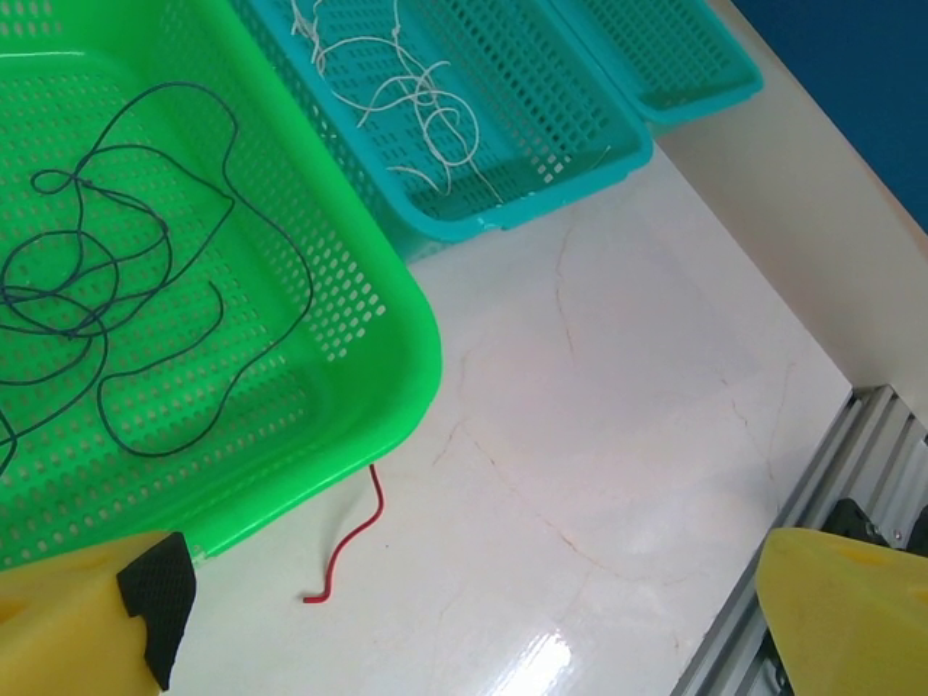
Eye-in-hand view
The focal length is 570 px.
The forward distance from the fingertips along the tool axis to the green plastic basket located at x=350, y=384 is 22 cm.
The side-to-side move that centers the gripper on the green plastic basket located at x=350, y=384 is 7 cm to the left.
